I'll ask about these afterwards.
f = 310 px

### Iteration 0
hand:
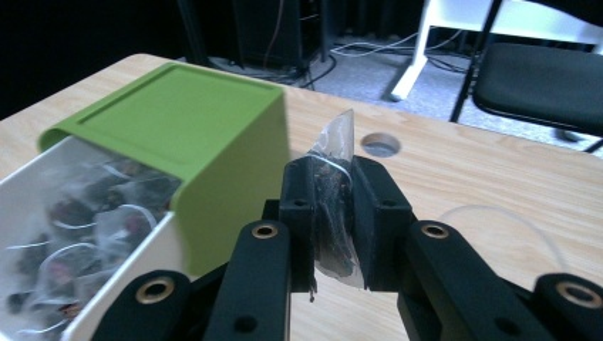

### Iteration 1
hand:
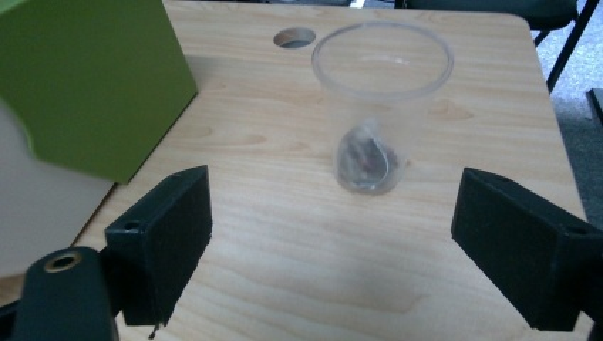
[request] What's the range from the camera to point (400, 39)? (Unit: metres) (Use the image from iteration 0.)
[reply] 1.99 m
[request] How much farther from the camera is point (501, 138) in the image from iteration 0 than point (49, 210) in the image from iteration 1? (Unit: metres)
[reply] 0.20 m
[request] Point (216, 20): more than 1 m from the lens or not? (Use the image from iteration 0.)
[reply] yes
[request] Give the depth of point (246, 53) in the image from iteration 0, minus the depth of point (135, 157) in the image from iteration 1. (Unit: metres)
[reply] 1.35 m
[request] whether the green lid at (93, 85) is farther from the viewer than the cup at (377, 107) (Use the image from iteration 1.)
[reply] yes
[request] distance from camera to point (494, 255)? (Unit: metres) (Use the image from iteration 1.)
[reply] 0.08 m
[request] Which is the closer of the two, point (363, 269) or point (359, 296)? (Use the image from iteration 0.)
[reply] point (363, 269)
